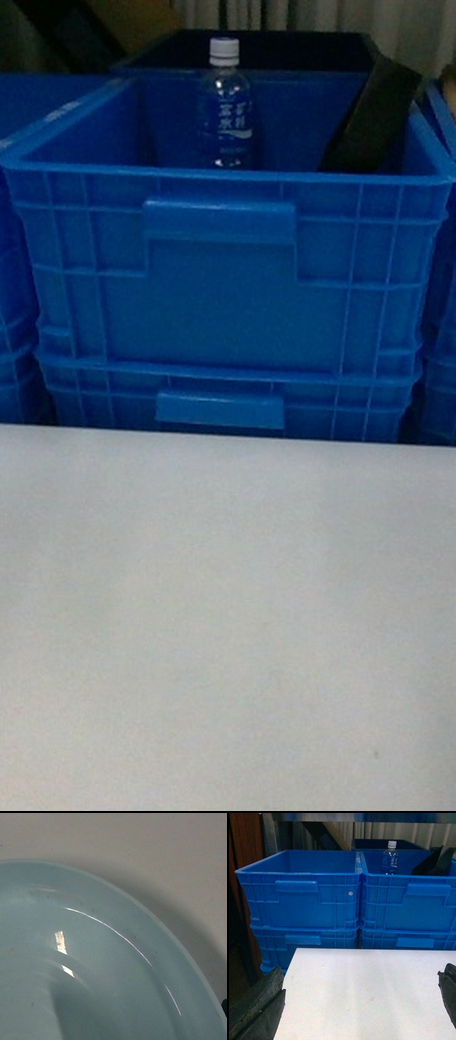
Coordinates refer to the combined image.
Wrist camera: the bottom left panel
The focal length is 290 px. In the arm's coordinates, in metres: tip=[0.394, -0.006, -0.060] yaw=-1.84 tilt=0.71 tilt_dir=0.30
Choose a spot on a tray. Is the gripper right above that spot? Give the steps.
Tray: at (55, 999)
Spot straight below the gripper: (113, 1000)
Offset right in the picture: about -0.026 m
Offset up in the picture: about -0.002 m
Picture right, in the arm's axes = (cos(yaw), sin(yaw)) = (cos(-1.84), sin(-1.84)) = (-0.266, -0.964)
Picture up, in the arm's axes = (-sin(yaw), cos(yaw)) = (0.964, -0.266)
Move = offset right * picture right + offset up * picture up = -0.026 * (-0.266, -0.964) + (-0.002) * (0.964, -0.266) = (0.005, 0.026) m
Goal = tip + move = (0.394, -0.006) + (0.005, 0.026) = (0.399, 0.020) m
Length of the move = sqrt(0.005^2 + 0.026^2) = 0.026 m
Lined up (within 0.02 m)? 0.026 >= 0.02, so no
